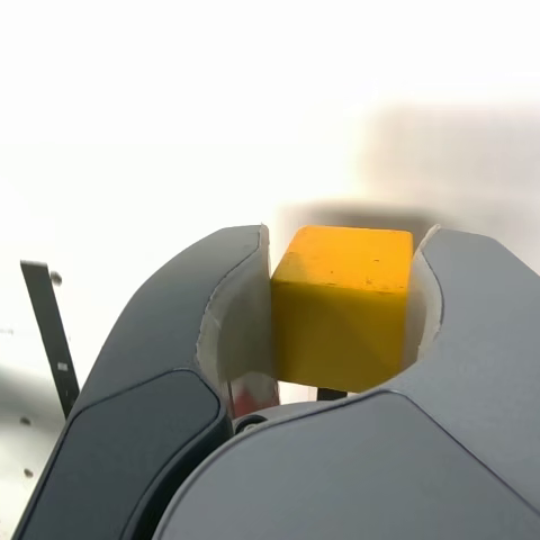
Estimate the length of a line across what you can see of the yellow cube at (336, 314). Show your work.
True size: about 5.2 cm
Edge pixels: (329, 388), (346, 227)
Size in pixels = sqrt((346 - 329)^2 + (388 - 227)^2) = 162 px
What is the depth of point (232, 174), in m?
0.22
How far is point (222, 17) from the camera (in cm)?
18.8
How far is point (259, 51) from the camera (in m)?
0.19
